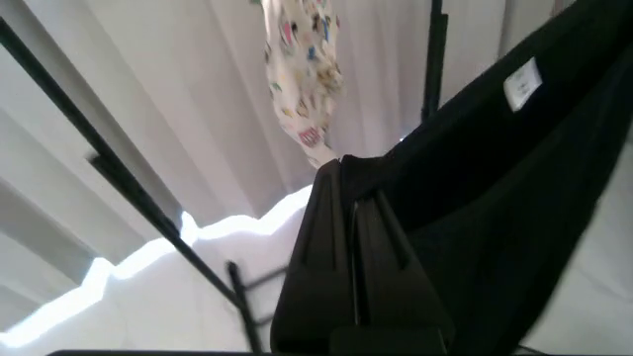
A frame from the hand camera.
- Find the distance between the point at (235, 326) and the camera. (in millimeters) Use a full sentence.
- The camera sees the point at (235, 326) at a depth of 1010 mm.
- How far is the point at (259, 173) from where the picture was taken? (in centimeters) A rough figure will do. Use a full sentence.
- Along the camera's viewing axis, the point at (259, 173) is 112 cm out.
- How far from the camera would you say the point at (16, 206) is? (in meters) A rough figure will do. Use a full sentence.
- The camera sees the point at (16, 206) at a depth of 0.88 m.
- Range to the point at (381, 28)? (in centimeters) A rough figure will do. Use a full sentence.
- The depth of the point at (381, 28) is 97 cm.
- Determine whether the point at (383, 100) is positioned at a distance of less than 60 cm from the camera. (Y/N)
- N
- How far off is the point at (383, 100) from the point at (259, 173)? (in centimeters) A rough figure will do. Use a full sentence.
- The vector from the point at (259, 173) to the point at (383, 100) has a length of 51 cm.
